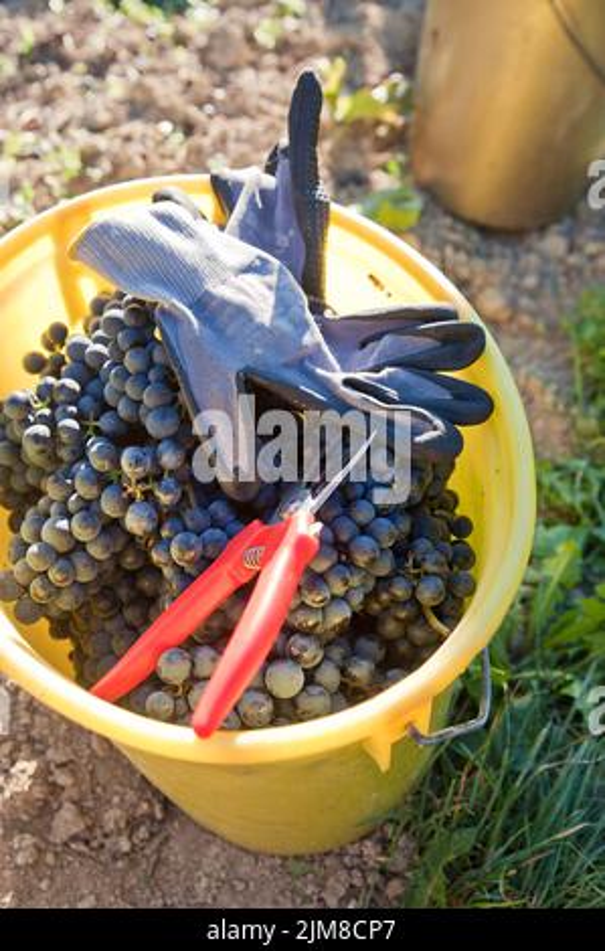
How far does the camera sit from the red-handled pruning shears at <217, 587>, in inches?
32.0 inches
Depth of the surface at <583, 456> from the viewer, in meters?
1.219 meters
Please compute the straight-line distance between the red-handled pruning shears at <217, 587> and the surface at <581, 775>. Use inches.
12.7 inches
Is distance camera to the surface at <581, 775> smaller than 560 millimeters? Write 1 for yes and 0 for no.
0
